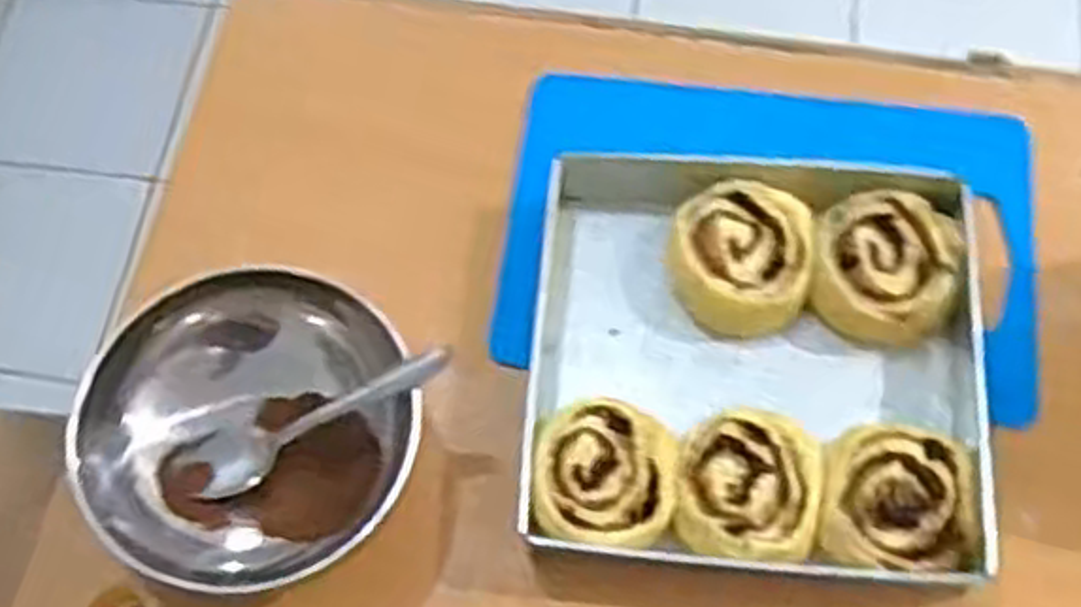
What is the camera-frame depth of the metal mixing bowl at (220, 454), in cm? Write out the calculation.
Opposite edges: (65, 432), (422, 432)
Actual span across the view ≈ 18.5 cm
Span in pixels = 422 - 65 = 357 px
Focal length ≈ 1220 px
Depth = focal length × actual span / span in pixels = 1220 × 18.5 / 357 = 63.2 cm
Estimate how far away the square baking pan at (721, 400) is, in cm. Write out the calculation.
Opposite edges: (527, 376), (988, 379)
Actual span across the view ≈ 25.0 cm
Span in pixels = √((988 - 527)² + (379 - 376)²) = 461 px
Depth = focal length × actual span / span in pixels = 1220 × 25.0 / 461 = 66.2 cm
